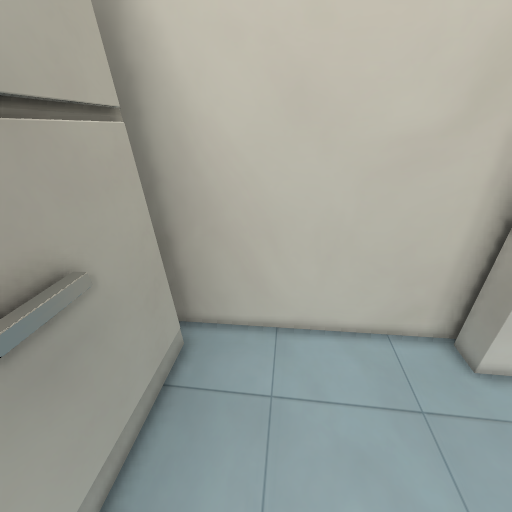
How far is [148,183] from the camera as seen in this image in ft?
1.729

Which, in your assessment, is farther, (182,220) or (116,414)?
(182,220)

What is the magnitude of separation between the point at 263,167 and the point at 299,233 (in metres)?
0.164

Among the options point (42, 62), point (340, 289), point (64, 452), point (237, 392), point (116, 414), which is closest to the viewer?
point (42, 62)

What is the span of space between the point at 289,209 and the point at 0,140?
0.427m

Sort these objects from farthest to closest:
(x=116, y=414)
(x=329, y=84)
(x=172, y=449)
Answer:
(x=172, y=449) → (x=329, y=84) → (x=116, y=414)

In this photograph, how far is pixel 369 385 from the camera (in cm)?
51.8

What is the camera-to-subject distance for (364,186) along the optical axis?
469 millimetres

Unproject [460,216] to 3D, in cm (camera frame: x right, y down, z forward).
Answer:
(41.0, -7.9, 47.1)

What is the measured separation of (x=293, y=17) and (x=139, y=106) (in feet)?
1.013

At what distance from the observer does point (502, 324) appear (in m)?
0.463

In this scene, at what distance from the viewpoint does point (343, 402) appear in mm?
489

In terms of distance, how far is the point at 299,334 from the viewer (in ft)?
2.151

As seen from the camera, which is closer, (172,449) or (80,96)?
(80,96)

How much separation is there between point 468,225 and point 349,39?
0.412 m

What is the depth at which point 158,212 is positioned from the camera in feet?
1.830

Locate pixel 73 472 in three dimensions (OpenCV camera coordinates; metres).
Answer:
(-0.233, 0.277, 0.300)

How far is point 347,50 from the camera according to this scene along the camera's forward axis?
376mm

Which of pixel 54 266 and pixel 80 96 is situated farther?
pixel 80 96

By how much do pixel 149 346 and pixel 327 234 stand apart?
1.433ft

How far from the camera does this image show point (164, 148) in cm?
48.6

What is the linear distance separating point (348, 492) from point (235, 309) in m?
0.424

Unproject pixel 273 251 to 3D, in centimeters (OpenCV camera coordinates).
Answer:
(4.2, -1.1, 56.5)
